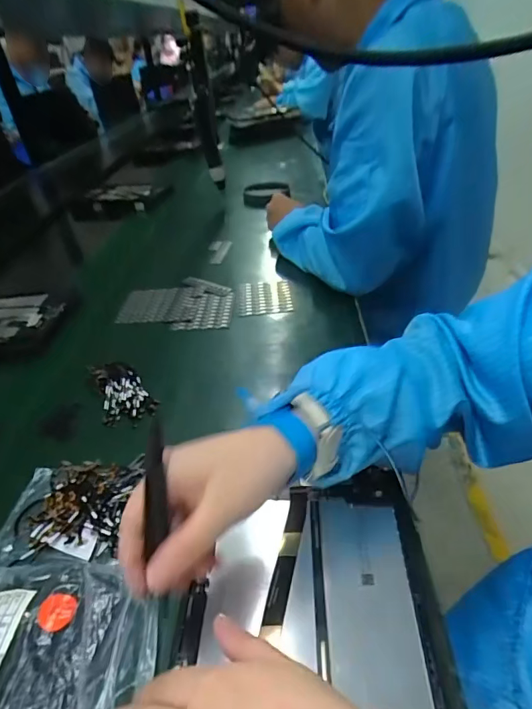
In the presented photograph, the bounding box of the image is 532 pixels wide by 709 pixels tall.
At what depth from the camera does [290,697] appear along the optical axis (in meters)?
0.19

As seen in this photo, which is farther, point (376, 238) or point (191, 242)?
point (191, 242)

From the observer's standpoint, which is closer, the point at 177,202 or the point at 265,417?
the point at 265,417

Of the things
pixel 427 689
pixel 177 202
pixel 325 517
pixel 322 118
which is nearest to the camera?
pixel 427 689

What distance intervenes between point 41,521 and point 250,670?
259 mm

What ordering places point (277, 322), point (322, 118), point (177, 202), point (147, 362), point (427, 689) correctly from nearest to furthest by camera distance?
1. point (427, 689)
2. point (147, 362)
3. point (277, 322)
4. point (177, 202)
5. point (322, 118)

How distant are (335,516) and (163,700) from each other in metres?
0.16

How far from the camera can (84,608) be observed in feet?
0.99

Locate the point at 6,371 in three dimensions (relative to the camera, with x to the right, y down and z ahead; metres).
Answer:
(-0.333, 0.022, 0.568)

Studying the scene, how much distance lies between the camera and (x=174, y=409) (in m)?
0.49

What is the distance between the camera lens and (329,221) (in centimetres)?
60.0

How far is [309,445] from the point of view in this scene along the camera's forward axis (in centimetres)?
27.1

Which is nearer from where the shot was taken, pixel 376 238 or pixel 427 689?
pixel 427 689

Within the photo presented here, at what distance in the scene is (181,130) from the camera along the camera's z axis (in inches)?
74.08

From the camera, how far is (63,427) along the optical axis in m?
0.47

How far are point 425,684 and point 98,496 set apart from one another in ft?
0.93

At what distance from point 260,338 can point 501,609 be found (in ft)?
1.25

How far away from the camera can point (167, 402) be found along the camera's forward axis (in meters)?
0.49

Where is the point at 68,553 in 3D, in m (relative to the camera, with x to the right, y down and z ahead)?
(-0.157, 0.158, 0.352)

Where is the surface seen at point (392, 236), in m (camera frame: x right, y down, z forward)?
(0.161, -0.150, 0.563)

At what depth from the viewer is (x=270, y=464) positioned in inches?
10.16

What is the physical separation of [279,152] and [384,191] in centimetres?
97.5

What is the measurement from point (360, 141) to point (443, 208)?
149mm
